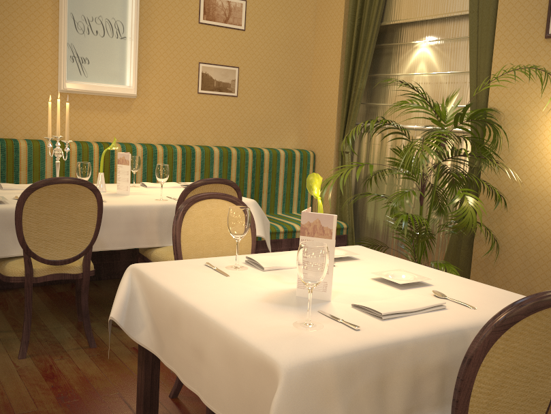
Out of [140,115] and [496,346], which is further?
[140,115]

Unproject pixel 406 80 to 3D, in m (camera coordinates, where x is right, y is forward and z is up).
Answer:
(1.24, 5.65, 1.20)

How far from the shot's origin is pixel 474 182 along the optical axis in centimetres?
442

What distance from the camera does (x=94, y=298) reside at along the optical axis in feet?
14.1

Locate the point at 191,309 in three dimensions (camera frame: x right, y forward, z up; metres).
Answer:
(-0.25, 1.79, -0.30)

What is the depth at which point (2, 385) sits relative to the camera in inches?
114

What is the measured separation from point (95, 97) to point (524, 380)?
15.2 feet

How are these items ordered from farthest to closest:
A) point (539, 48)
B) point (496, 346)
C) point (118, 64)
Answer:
point (118, 64), point (539, 48), point (496, 346)

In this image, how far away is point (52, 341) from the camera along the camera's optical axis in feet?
11.4

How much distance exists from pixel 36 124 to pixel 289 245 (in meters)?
2.43

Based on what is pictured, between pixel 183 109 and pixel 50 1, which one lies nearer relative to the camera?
pixel 50 1

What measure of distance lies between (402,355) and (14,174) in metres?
4.13

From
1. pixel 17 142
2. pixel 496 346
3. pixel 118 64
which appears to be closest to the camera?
pixel 496 346

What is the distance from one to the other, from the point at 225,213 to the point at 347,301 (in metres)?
1.11

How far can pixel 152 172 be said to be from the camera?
551cm

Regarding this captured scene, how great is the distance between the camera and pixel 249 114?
617 centimetres

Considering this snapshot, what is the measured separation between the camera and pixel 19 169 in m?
4.91

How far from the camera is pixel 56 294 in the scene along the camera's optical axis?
4335mm

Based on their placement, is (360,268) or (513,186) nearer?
(360,268)

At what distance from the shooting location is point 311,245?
1666 mm

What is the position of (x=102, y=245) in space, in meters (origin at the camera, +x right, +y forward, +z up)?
(-1.01, 3.59, -0.22)

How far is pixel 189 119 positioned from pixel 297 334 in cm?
449

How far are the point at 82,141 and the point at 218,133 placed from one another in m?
1.33
